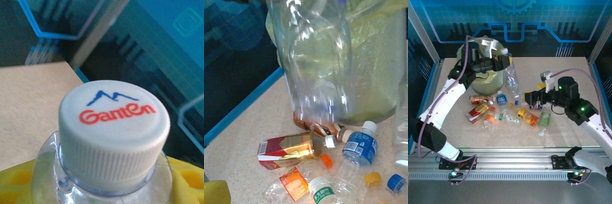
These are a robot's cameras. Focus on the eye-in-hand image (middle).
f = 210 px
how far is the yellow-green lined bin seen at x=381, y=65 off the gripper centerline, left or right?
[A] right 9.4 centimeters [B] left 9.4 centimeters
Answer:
A
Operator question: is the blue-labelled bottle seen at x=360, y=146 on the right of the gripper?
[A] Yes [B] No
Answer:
A
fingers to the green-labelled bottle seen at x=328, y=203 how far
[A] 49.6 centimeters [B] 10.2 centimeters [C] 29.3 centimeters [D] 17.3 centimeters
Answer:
C
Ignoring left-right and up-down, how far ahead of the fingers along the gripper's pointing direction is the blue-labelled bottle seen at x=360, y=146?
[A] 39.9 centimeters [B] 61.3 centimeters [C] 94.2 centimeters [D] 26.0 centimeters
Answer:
D
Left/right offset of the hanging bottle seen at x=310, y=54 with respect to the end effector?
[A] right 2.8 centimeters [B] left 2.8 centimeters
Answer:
B
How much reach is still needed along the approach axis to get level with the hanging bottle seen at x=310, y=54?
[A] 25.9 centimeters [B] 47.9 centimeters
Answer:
A
